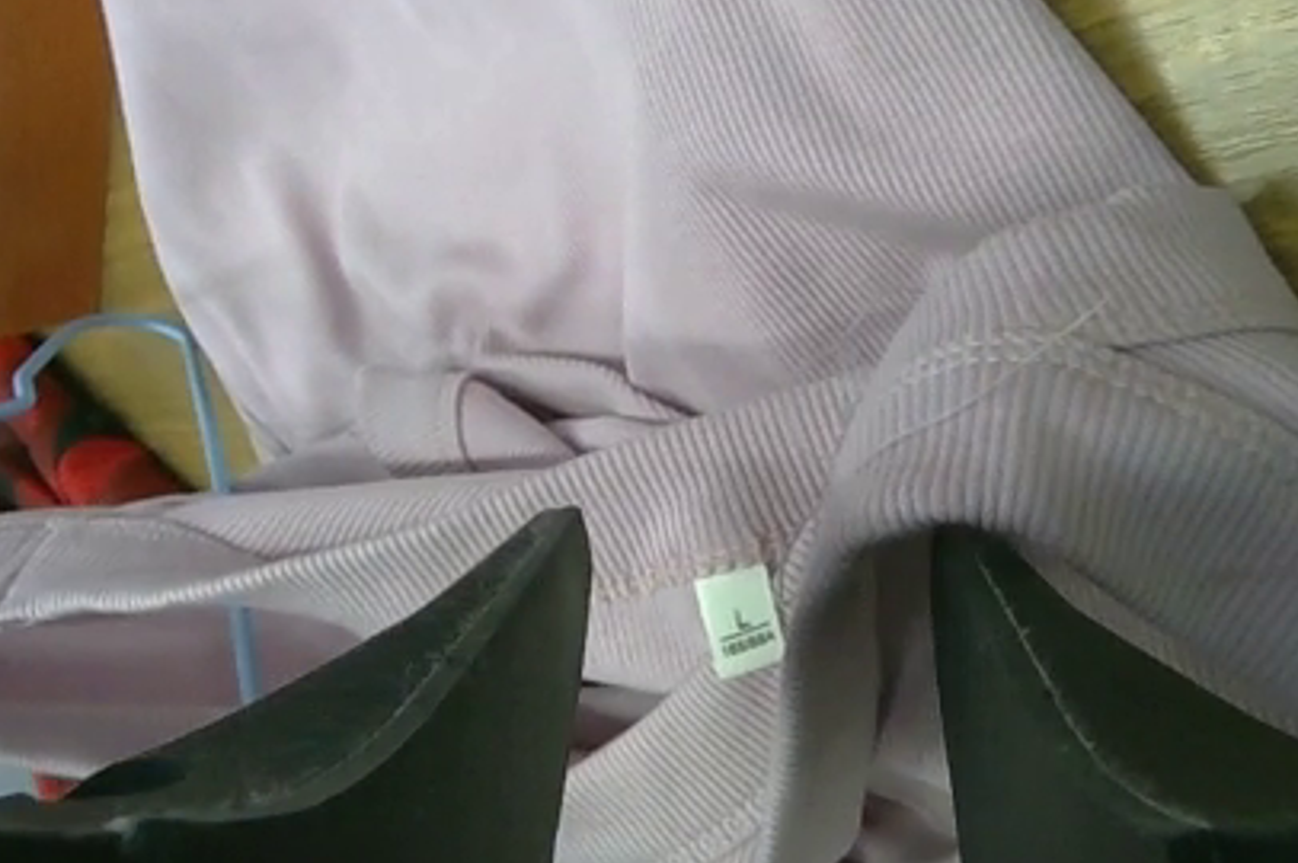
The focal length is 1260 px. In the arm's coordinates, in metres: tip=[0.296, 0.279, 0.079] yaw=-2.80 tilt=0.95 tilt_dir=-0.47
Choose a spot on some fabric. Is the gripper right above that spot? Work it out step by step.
Fabric: at (682, 52)
Where the gripper would land: (1045, 434)
Gap right in the picture ≈ -0.042 m
Gap up in the picture ≈ 0.057 m
Picture right, in the arm's axes = (cos(yaw), sin(yaw)) = (cos(-2.80), sin(-2.80)) = (-0.942, -0.335)
Picture up, in the arm's axes = (-sin(yaw), cos(yaw)) = (0.335, -0.942)
Move = gap right × picture right + gap up × picture up = -0.042 × (-0.942, -0.335) + 0.057 × (0.335, -0.942) = (0.059, -0.040) m
Goal = tip + move = (0.296, 0.279) + (0.059, -0.040) = (0.355, 0.239) m
Length of the move = √(0.059² + (-0.040)²) = 0.071 m
Lined up (within 0.02 m)? 0.071 ≥ 0.02, so no
